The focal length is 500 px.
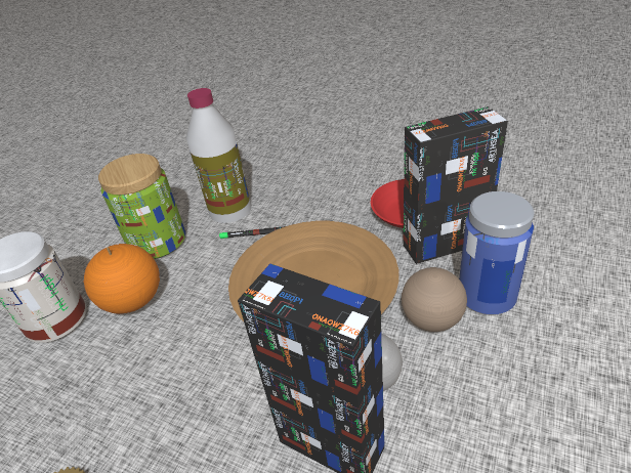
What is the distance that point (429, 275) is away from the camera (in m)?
0.50

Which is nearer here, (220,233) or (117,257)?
(117,257)

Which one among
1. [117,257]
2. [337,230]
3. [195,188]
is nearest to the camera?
[117,257]

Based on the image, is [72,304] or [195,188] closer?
[72,304]

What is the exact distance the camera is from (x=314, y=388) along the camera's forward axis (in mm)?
352

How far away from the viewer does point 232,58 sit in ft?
3.98

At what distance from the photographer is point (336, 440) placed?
1.273ft

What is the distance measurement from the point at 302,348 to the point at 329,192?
44.1cm

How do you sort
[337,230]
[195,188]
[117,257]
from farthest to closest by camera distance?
[195,188] > [337,230] > [117,257]

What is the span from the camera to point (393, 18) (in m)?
1.31

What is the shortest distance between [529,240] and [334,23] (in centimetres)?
104.9

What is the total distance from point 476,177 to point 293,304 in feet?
1.05

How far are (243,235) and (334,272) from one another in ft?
0.49

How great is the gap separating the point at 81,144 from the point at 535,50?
0.95 metres

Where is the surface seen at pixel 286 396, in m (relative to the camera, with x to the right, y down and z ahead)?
(-0.023, 0.124, 0.386)

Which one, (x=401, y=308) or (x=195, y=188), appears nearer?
(x=401, y=308)

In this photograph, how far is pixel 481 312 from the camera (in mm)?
536

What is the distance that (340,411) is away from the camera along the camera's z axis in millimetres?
353

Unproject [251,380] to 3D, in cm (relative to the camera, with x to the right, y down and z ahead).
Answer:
(-6.5, 14.7, 50.9)

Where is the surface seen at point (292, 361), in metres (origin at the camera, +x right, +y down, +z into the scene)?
(-0.016, 0.087, 0.345)

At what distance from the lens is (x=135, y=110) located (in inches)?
41.07

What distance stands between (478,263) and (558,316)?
0.381ft

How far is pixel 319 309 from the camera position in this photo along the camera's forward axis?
0.32 metres
